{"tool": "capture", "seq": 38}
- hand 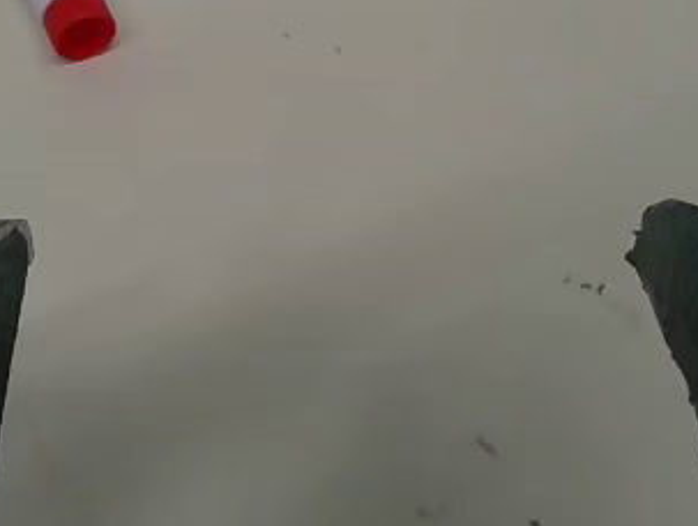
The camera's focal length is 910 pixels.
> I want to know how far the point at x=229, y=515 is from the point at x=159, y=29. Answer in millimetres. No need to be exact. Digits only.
102
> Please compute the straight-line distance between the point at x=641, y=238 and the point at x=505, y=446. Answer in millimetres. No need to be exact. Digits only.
49
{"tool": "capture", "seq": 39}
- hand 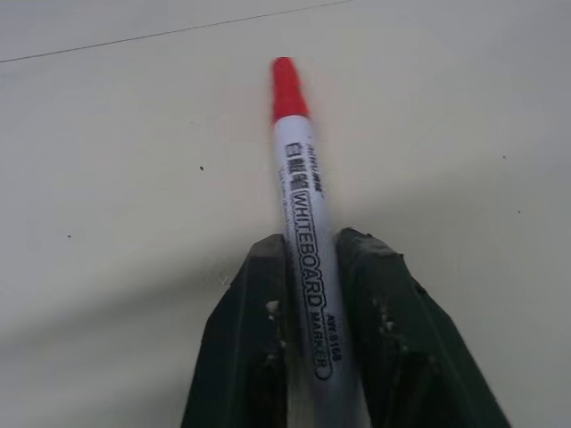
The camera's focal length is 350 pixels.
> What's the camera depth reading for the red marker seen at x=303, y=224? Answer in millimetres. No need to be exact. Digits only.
96
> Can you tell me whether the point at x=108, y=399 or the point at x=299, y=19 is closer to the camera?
point at x=108, y=399
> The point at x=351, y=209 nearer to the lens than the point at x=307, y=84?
yes
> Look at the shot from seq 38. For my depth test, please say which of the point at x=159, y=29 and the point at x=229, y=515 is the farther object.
point at x=159, y=29
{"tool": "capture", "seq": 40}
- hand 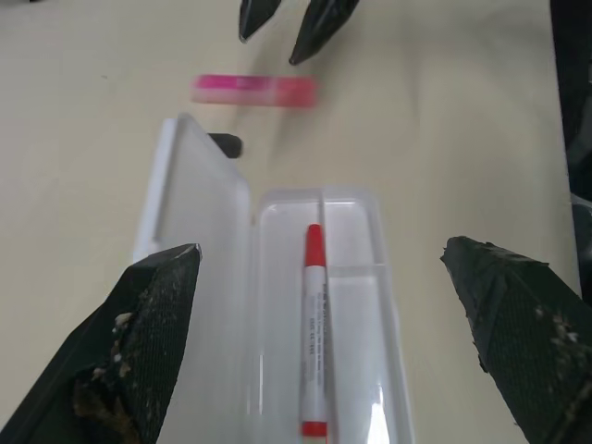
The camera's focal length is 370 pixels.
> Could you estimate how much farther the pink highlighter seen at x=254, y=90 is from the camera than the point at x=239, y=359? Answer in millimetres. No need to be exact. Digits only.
109
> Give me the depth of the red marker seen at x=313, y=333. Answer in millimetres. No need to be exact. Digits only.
218
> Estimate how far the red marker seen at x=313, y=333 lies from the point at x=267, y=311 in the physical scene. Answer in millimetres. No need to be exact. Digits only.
31
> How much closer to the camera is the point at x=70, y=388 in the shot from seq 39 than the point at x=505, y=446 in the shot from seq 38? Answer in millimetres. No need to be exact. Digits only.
53
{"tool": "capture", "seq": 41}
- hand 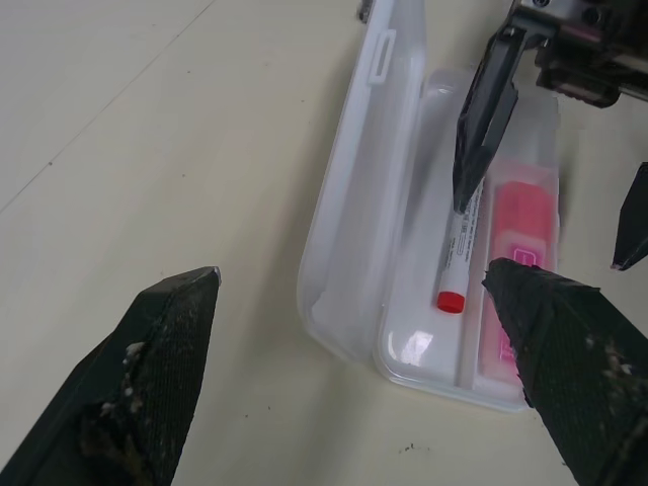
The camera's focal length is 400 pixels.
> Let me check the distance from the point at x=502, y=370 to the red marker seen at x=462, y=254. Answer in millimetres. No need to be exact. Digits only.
62
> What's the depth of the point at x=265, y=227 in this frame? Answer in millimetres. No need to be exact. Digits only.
226
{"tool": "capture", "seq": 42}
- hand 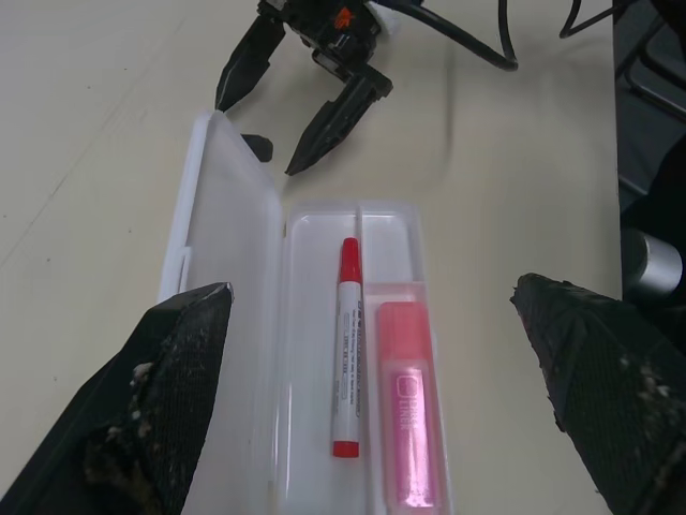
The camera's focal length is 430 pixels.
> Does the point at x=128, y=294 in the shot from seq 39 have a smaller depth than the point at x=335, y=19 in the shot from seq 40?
yes
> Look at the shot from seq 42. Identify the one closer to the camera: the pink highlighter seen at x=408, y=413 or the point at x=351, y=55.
pink highlighter seen at x=408, y=413
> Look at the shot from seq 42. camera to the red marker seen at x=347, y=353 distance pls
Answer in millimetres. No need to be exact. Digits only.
240
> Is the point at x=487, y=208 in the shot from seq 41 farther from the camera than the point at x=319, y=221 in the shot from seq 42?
no
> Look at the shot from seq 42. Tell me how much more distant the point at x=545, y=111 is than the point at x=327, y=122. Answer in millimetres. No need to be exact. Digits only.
73
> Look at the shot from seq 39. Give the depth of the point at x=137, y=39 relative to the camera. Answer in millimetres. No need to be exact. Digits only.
162
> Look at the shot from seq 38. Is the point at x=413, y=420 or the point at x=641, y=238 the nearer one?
point at x=641, y=238
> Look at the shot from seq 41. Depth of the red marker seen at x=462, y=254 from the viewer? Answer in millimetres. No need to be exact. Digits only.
217
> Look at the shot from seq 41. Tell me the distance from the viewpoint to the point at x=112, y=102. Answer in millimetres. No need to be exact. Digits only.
256
